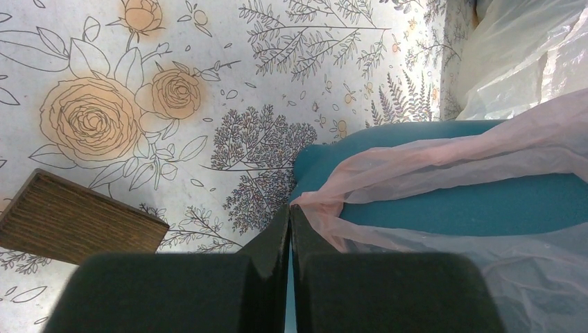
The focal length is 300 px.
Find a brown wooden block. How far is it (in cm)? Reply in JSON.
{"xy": [64, 223], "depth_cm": 12.1}
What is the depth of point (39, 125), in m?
0.12
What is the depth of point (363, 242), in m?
0.14
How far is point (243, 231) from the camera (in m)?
0.20
